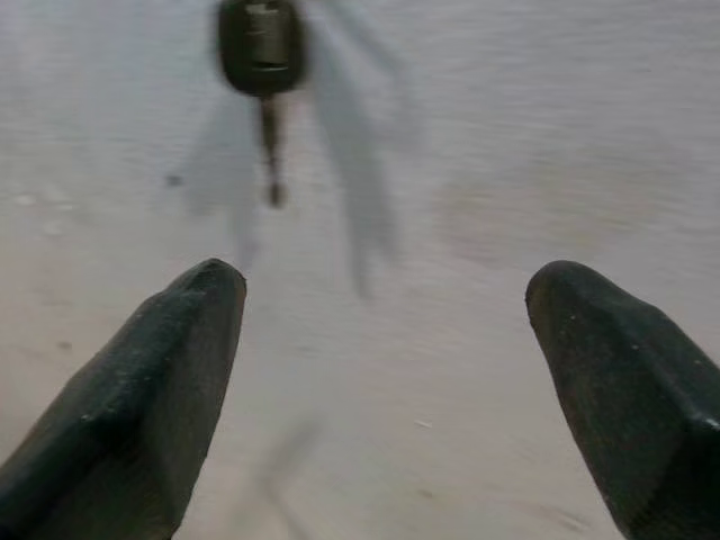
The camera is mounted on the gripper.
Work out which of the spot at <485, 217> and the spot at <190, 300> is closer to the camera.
spot at <190, 300>
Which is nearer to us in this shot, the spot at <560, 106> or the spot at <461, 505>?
spot at <560, 106>
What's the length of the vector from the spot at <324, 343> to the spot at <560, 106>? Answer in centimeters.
16.0
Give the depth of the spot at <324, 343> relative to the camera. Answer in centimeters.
24.2
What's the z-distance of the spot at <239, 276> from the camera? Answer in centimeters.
10.1
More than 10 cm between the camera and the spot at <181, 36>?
yes
